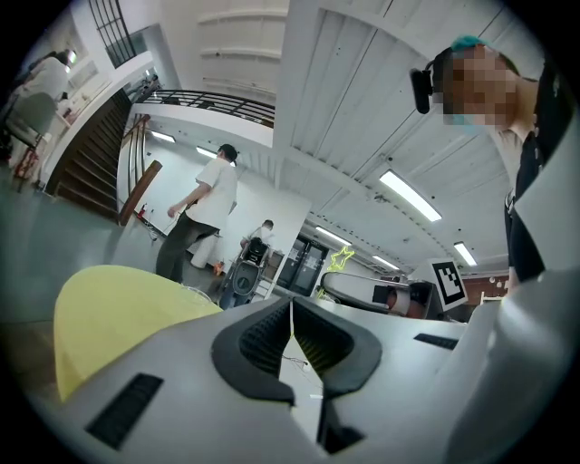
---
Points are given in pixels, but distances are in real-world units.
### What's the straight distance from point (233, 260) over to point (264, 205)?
Roughly 1.42 metres

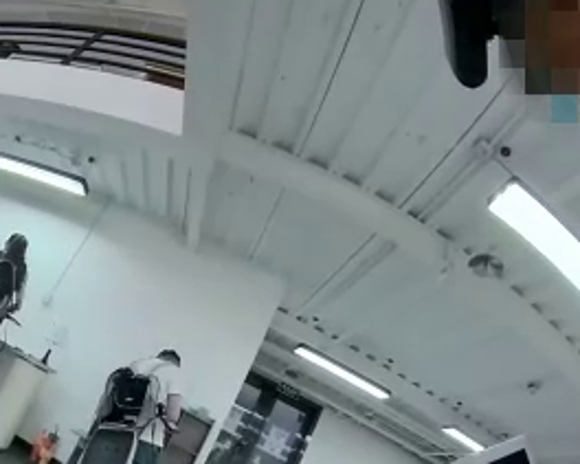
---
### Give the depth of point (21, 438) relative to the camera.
Roughly 1.63 metres

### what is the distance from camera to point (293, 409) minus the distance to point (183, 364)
Roughly 1.96 metres

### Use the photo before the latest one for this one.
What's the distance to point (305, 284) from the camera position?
Roughly 4.84 metres

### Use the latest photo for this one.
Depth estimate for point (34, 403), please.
Roughly 1.81 metres

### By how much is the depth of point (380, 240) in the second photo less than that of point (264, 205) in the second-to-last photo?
0.53 metres

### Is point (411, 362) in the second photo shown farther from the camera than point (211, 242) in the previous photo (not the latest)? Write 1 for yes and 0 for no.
1

